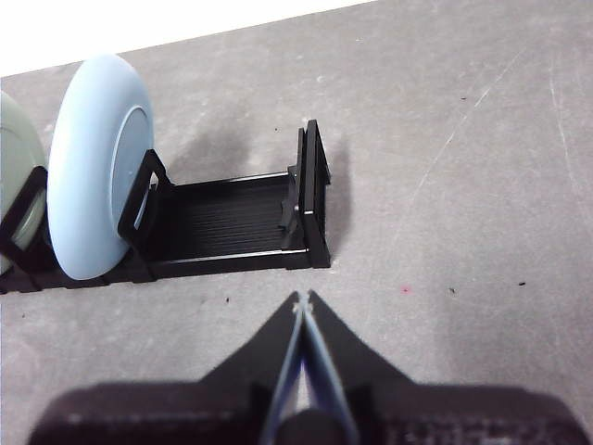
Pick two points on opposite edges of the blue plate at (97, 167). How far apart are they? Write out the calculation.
True size ≈ 18.2 cm
Edges: (70, 277), (123, 58)
Size in pixels = √((123 − 70)² + (277 − 58)²) = 225 px
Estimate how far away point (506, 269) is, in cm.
34.2
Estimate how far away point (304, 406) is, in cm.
30.6
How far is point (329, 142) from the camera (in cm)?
48.9
